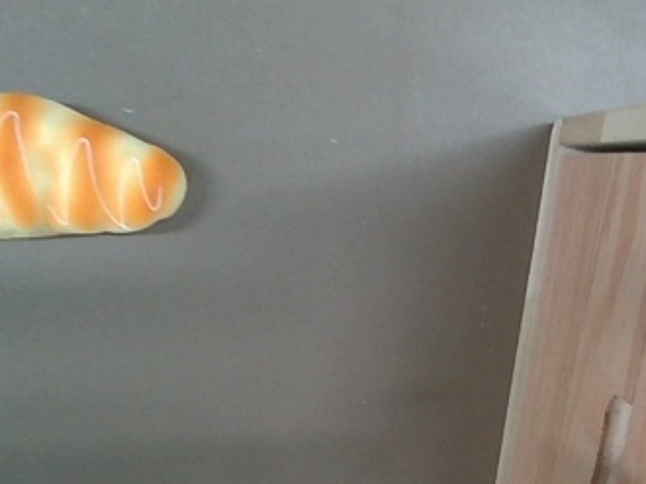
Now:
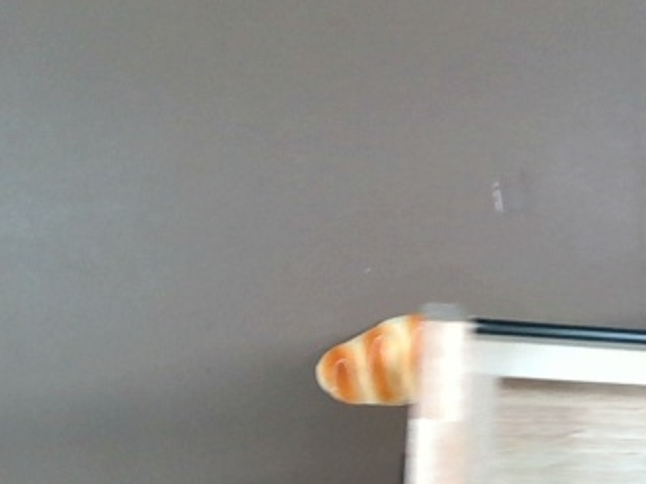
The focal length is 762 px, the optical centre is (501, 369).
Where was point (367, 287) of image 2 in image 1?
out of view
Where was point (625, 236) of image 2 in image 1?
[374, 9]
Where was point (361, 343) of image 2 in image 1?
out of view
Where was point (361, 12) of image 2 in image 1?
out of view
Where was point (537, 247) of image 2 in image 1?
[233, 12]
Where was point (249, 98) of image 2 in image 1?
out of view
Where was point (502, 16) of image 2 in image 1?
out of view
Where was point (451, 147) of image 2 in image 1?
out of view
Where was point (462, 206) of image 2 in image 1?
out of view
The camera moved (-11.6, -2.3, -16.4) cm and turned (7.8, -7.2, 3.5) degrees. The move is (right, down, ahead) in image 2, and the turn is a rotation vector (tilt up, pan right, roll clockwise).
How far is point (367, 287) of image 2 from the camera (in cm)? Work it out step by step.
Same point in image 1: out of view, so can't triangulate
Depth by eye ≈ 54.8 cm
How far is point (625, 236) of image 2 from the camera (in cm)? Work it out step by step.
Same point in image 1: (374, 9)
Lens distortion: small
With the camera's turn undone = (374, 9) rotated by (-7.8, 7.2, -3.5) degrees = (458, 138)
Disparity in x = 458 - 625 = -167 px
Pixels from centre = 458 - 501 = -43 px
Depth = (focal length × move right - pixels from centre × move ahead) / disparity = (762 × (-11.6) - (-43) × (-16.4)) / (-167) = (-8839.2 - 705.2) / (-167) = -9544.4 / (-167) = 57.2 cm
